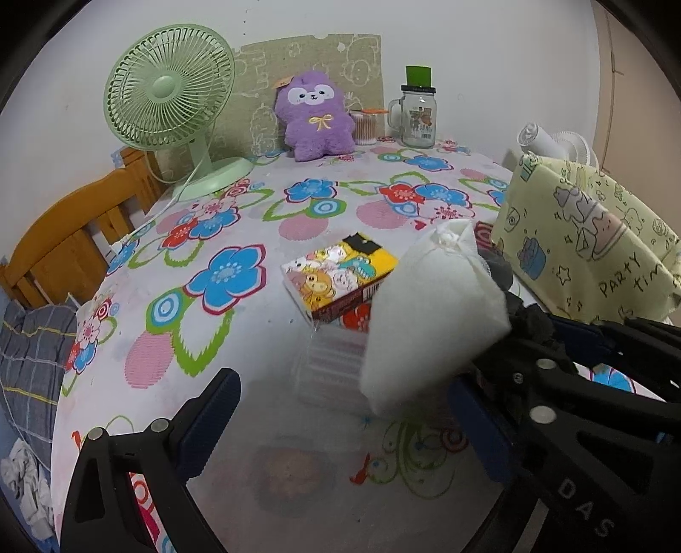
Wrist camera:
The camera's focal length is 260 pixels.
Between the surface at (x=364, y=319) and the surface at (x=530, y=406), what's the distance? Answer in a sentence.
Measured in 3D, the distance from the surface at (x=364, y=319) to the surface at (x=530, y=406) is 13.1 cm.
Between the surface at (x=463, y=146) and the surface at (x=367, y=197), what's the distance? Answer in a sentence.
Measured in 3D, the distance from the surface at (x=463, y=146) to the surface at (x=367, y=197) is 39.0 cm.
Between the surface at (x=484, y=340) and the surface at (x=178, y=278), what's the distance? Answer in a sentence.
Measured in 3D, the distance from the surface at (x=484, y=340) to the surface at (x=178, y=278) is 26.5 cm.
